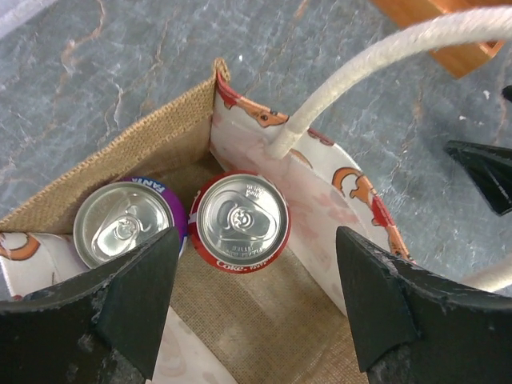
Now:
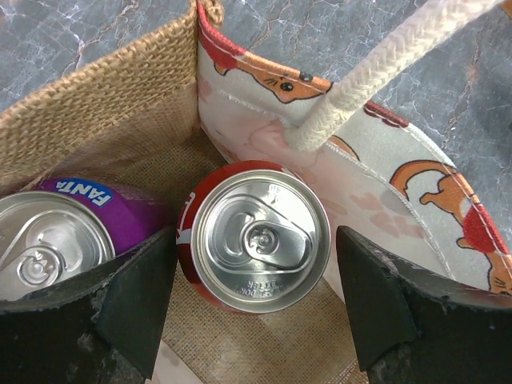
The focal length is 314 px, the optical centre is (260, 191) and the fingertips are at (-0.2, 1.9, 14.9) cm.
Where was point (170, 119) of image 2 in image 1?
[195, 139]
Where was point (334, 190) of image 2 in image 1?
[302, 191]
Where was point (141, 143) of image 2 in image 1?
[172, 158]
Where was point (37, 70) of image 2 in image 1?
[87, 110]
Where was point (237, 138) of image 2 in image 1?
[237, 152]
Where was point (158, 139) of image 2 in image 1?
[183, 156]
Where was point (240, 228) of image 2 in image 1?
[228, 212]
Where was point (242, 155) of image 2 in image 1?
[240, 165]
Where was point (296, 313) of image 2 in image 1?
[284, 297]
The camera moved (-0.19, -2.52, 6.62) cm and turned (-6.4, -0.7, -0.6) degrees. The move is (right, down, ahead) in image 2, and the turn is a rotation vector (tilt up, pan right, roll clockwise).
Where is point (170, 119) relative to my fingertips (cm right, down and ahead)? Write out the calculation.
Match in image 1: (195, 139)
Lens distortion: small
With the camera's turn undone = (195, 139) rotated by (6.4, 0.7, 0.6) degrees = (198, 102)
Shift in x = 198 − 170 = 28 px
Pixels from centre = 198 − 260 = -62 px
Depth = (focal length × move right − pixels from centre × move ahead) ÷ shift = (314 × (-0.19) − (-62) × 6.62) ÷ 28 = (-59.66 − (-410.44)) ÷ 28 = 350.78 ÷ 28 = 12.5 cm
Right of the camera = (x − centre x) × depth ÷ focal length = (170 − 260) × 12.5 ÷ 314 = -3.6 cm
Down from the camera = (y − centre y) × depth ÷ focal length = (119 − 191) × 12.5 ÷ 314 = -2.9 cm
Offset = (right, down, depth) − fingertips = (-3.6, -2.9, 12.5) − (-0.2, 1.9, 14.9) = (-3.4, -4.8, -2.4) cm
Is that point where the fingertips would close? no
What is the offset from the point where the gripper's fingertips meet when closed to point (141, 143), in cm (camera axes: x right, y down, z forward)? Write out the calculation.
Match in image 1: (172, 158)
Lens distortion: small
With the camera's turn undone = (172, 158) rotated by (6.4, 0.7, 0.6) degrees = (175, 121)
Shift in x = 175 − 141 = 34 px
Pixels from centre = 175 − 260 = -85 px
Depth = (focal length × move right − pixels from centre × move ahead) ÷ shift = (314 × (-0.19) − (-85) × 6.62) ÷ 34 = (-59.66 − (-562.7)) ÷ 34 = 503.04 ÷ 34 = 14.8 cm
Right of the camera = (x − centre x) × depth ÷ focal length = (141 − 260) × 14.8 ÷ 314 = -5.6 cm
Down from the camera = (y − centre y) × depth ÷ focal length = (143 − 191) × 14.8 ÷ 314 = -2.3 cm
Offset = (right, down, depth) − fingertips = (-5.6, -2.3, 14.8) − (-0.2, 1.9, 14.9) = (-5.4, -4.2, -0.1) cm
Is that point where the fingertips would close? no
